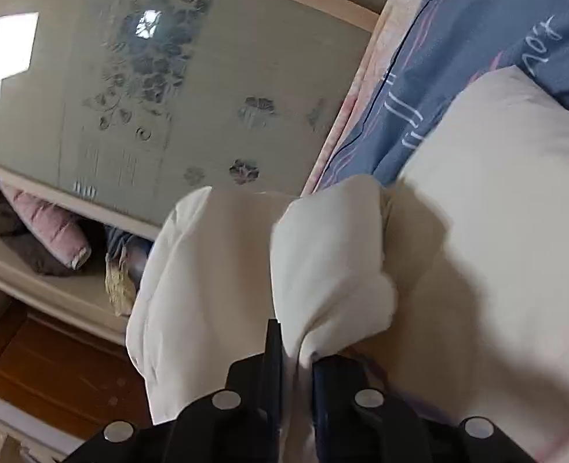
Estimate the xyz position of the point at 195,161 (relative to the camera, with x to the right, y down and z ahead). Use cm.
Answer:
(-24.6, -19.4, 95.0)

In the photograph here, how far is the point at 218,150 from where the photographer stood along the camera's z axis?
93.1cm

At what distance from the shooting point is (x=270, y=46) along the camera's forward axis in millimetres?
774

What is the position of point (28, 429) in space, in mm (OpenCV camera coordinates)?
(-1498, 1121, 1420)

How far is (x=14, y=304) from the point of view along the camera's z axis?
6.488 feet

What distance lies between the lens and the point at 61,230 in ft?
3.74

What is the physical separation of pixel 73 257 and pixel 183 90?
0.74m

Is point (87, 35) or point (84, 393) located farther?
point (84, 393)

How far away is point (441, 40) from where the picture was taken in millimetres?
327

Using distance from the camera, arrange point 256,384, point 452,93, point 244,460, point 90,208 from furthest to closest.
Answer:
point 90,208 > point 452,93 > point 256,384 > point 244,460

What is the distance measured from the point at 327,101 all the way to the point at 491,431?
0.87m

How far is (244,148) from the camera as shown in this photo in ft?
3.04

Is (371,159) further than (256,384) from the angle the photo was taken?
Yes

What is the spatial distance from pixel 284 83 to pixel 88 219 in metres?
0.94

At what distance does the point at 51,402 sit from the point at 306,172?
1.94 metres

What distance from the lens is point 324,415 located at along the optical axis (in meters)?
0.08

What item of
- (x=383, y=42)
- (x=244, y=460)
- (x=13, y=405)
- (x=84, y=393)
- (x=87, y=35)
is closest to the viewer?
(x=244, y=460)

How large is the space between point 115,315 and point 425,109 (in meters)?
1.47

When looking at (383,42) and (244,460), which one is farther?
(383,42)

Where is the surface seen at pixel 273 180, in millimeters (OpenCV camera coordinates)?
(-30, -139, 973)

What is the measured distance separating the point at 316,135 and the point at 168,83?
41.0 centimetres

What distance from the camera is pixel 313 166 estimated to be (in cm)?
87.2

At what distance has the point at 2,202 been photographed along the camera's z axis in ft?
4.38
